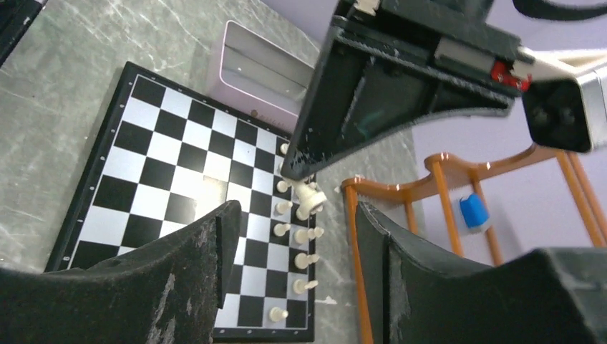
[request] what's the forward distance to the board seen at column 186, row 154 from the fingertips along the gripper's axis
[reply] ~6.3 inches
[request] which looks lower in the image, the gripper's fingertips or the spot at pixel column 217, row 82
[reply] the gripper's fingertips
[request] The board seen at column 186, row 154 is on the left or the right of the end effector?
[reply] left
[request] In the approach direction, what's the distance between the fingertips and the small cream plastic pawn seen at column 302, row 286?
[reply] ~2.3 inches
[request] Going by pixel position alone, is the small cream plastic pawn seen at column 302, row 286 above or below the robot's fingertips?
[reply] below
